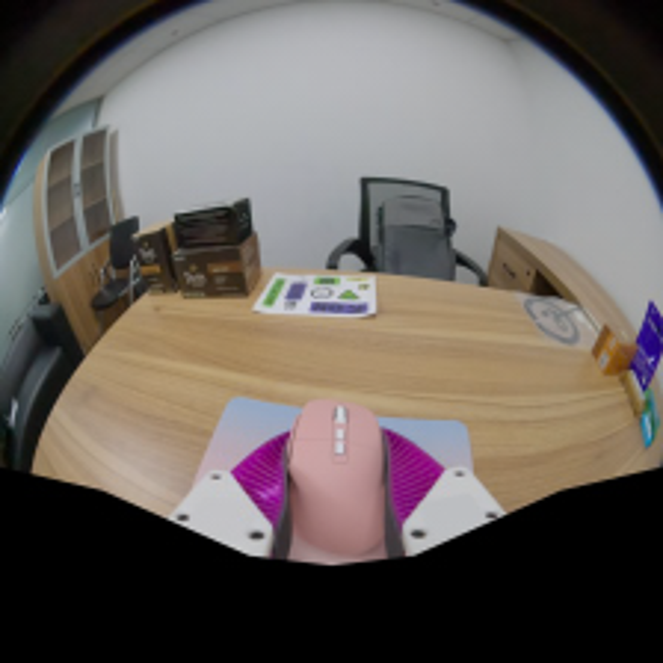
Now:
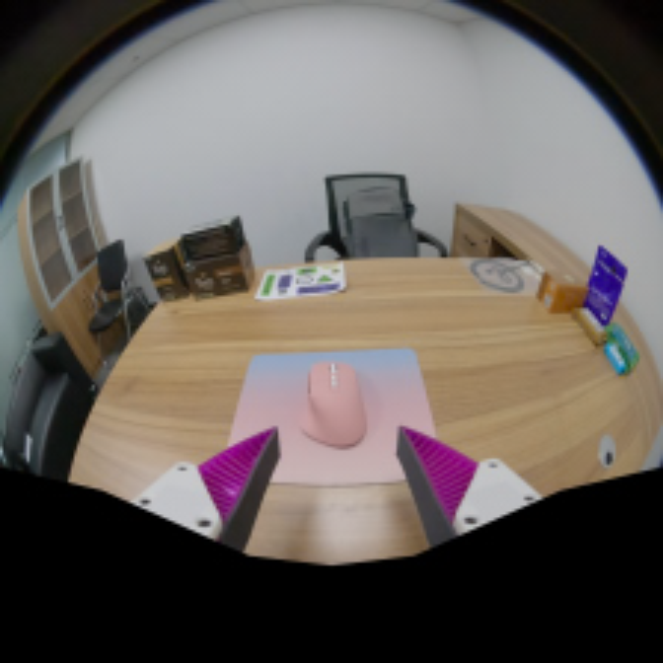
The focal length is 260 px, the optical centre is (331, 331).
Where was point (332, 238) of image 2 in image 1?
[361, 245]
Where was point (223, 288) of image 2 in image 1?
[216, 288]
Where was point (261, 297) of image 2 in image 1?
[262, 308]
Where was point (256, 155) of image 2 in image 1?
[288, 146]
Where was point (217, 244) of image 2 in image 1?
[214, 230]
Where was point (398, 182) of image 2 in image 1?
[439, 193]
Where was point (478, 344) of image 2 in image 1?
[539, 419]
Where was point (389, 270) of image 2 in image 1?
[432, 296]
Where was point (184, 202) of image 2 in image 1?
[207, 187]
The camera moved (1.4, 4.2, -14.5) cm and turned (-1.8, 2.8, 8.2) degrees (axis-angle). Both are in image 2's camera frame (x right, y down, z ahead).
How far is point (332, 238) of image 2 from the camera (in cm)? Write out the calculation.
Same point in image 1: (361, 245)
Lens distortion: small
Corrected for the turn = (361, 245) rotated by (1.8, -2.8, -8.2) degrees = (335, 234)
Parallax in y = 234 − 238 = -4 px, too small to triangulate
Estimated depth ≈ 123.4 cm
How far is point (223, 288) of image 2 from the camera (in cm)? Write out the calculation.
Same point in image 1: (216, 288)
Lens distortion: too large to triangulate
Estimated depth ≈ 57.6 cm
